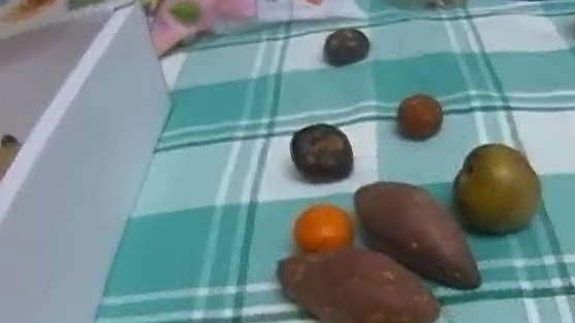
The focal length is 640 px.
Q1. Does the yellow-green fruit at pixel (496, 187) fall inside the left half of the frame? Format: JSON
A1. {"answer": "no"}

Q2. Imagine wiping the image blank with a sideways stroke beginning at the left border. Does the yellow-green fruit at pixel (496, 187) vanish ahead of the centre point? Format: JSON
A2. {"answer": "no"}

